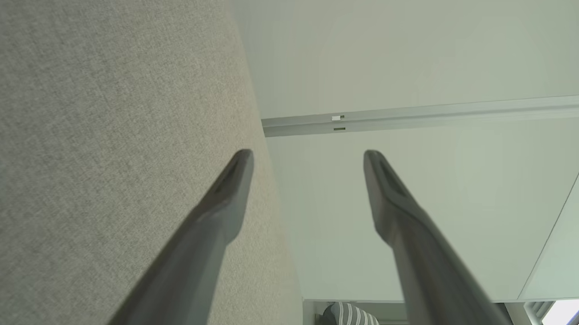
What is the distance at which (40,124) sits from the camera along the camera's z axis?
0.123m

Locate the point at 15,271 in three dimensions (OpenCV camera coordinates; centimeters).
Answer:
(-11.3, 4.5, 11.5)

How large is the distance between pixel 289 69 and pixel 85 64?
1.828ft

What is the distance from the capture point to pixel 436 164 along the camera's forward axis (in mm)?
773

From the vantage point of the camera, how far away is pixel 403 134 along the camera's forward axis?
2.388ft

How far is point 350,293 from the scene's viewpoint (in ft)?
3.962

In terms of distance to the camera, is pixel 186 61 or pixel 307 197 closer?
pixel 186 61

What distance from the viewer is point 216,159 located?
28.2 cm

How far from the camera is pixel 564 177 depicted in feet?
2.478

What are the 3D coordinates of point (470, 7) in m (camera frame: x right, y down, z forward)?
(0.376, -0.321, 0.531)

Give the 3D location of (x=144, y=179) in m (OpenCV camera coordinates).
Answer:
(-0.095, 0.011, 0.184)

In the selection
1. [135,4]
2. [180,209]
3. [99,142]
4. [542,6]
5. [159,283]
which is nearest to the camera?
[159,283]

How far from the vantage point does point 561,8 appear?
52.1 centimetres

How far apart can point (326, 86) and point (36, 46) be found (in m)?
0.608

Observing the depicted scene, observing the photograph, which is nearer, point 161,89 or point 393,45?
point 161,89

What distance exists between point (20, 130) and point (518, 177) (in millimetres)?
1017

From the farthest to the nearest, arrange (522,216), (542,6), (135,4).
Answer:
1. (522,216)
2. (542,6)
3. (135,4)

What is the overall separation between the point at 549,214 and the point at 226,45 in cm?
108.2

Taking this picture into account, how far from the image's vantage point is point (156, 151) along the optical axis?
0.196m

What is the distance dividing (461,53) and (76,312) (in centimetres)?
74.5

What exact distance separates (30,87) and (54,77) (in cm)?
1.2

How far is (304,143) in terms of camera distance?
0.785 meters
